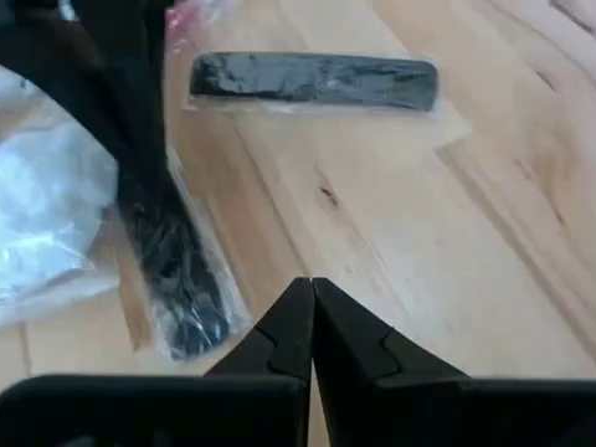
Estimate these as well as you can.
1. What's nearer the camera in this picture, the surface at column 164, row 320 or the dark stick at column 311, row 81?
The surface at column 164, row 320
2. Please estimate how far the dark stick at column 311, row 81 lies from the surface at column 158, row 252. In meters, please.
~0.114 meters
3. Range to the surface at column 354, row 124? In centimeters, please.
~19.6 centimeters
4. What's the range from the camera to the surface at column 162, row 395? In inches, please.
~1.4 inches
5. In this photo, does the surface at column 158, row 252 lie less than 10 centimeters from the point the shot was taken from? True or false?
False
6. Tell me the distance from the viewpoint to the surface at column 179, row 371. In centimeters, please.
~15.7 centimeters
